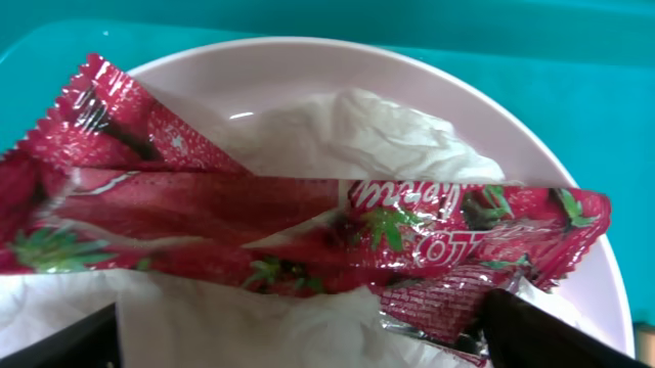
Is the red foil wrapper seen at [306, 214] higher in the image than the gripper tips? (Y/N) Y.
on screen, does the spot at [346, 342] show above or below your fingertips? The spot at [346, 342] appears below the fingertips in the image.
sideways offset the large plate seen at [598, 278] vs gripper That's 0.077 meters to the right.
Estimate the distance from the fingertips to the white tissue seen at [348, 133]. 0.049 meters in a straight line.
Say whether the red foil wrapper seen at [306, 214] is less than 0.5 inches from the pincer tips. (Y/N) N.
